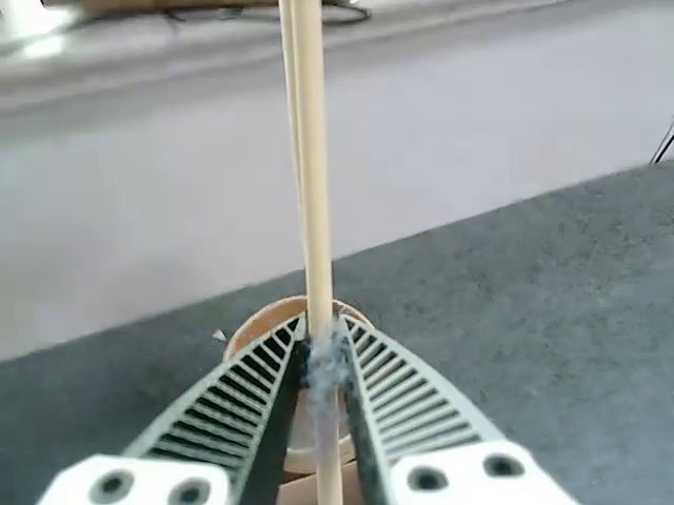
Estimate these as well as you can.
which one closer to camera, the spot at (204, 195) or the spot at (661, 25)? Pretty sure it's the spot at (204, 195).
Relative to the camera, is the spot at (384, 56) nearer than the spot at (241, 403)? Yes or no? no
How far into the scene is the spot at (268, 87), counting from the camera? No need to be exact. The depth is 34 cm.
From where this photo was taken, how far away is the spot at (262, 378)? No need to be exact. About 11 cm from the camera.
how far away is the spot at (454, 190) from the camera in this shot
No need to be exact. It's about 50 cm away.
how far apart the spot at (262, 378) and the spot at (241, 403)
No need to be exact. I'd say 1 cm.
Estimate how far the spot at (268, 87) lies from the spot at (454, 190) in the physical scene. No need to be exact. Around 24 cm, point to point.
